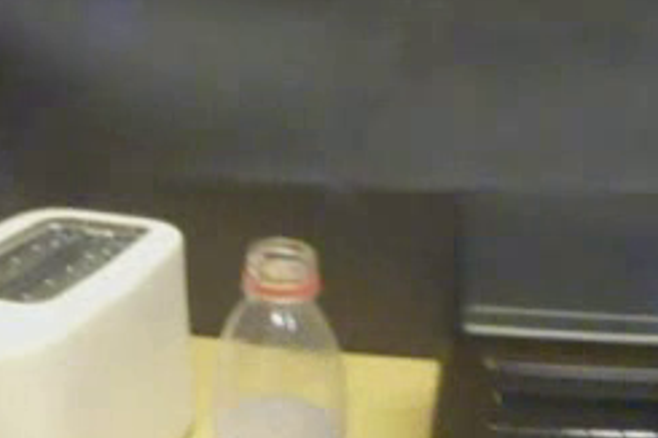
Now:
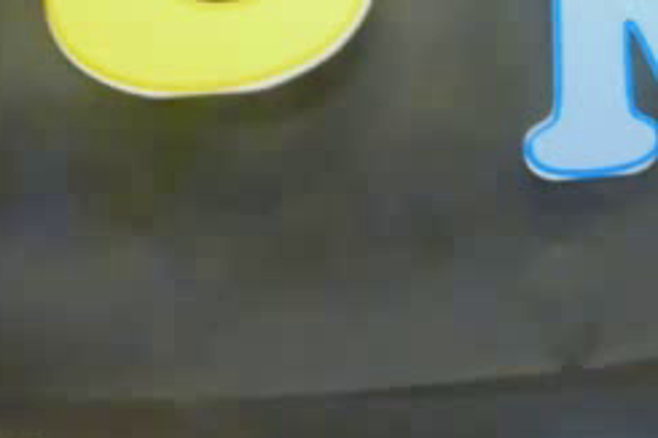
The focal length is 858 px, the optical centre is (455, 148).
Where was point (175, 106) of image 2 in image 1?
out of view
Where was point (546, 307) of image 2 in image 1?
out of view
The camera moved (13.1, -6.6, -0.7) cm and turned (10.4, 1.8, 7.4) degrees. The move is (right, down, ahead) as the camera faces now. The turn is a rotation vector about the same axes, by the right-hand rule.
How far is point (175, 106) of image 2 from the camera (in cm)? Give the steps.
Same point in image 1: out of view, so can't triangulate
Estimated depth: about 75.4 cm
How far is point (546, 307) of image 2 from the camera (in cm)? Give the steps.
Same point in image 1: out of view, so can't triangulate
Estimated depth: about 77.5 cm
